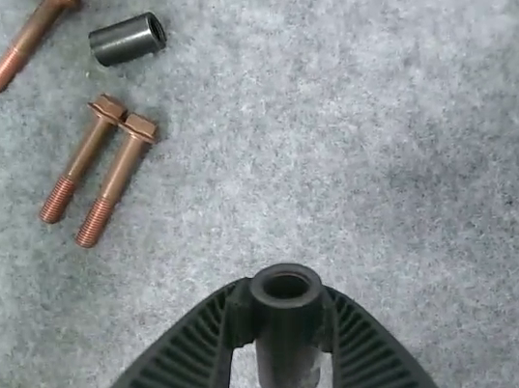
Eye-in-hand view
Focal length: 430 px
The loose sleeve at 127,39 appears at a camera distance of 21.8cm.
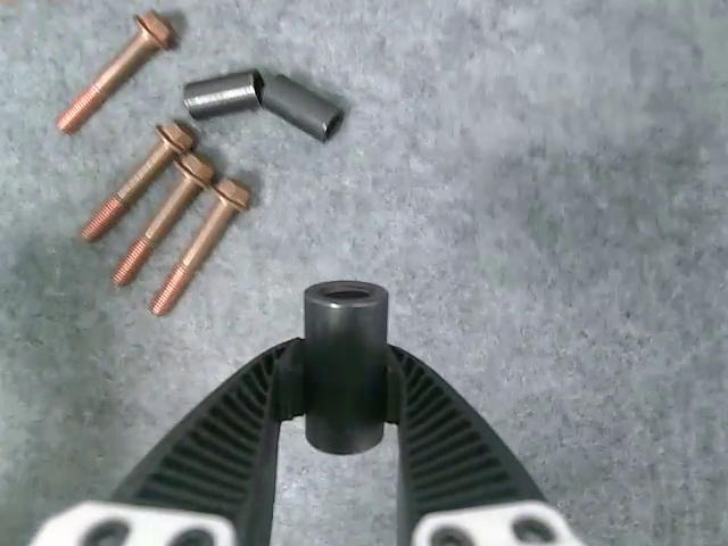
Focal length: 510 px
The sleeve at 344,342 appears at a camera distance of 11.4cm.
